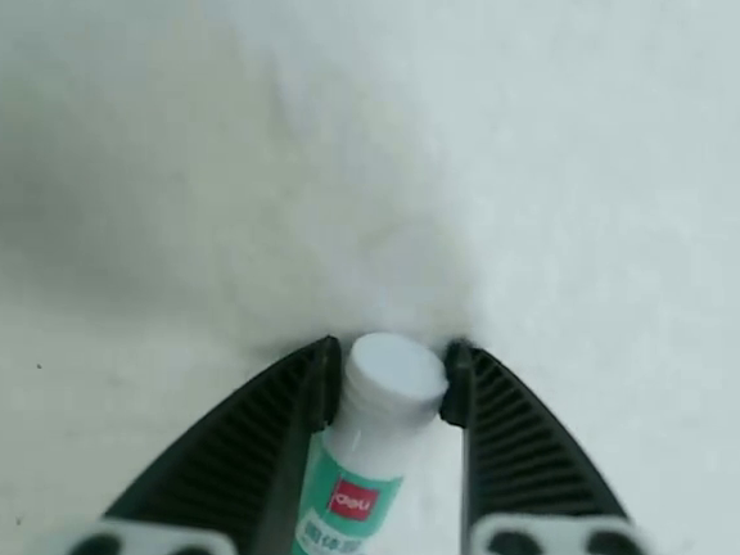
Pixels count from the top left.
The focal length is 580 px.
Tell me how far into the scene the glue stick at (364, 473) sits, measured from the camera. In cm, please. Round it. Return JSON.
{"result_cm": 13}
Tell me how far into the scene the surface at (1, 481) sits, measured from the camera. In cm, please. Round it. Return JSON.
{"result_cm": 15}
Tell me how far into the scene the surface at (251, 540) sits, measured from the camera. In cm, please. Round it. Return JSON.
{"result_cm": 8}
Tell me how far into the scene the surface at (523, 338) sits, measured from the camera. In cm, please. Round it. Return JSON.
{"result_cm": 13}
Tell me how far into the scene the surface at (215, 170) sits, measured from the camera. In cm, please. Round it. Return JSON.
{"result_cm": 12}
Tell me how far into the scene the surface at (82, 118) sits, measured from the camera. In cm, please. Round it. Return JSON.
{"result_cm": 12}
